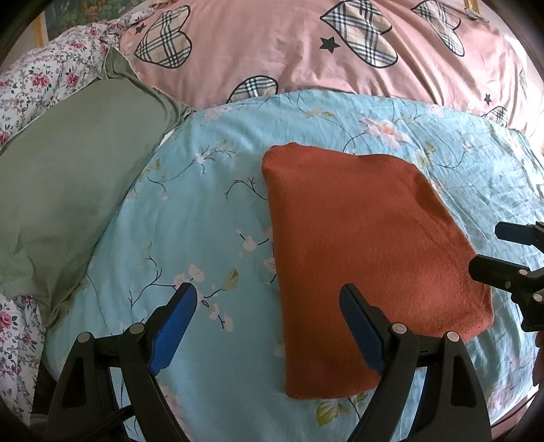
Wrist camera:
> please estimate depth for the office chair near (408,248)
No office chair in this image.
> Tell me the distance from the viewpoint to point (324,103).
About 16.9 in.
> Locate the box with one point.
Not in view.
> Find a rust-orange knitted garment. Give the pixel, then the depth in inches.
(367,258), 7.4 in
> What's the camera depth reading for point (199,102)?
About 19.7 in.
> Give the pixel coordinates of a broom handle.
Not in the image.
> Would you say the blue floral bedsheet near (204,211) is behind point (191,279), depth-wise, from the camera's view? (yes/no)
Yes.
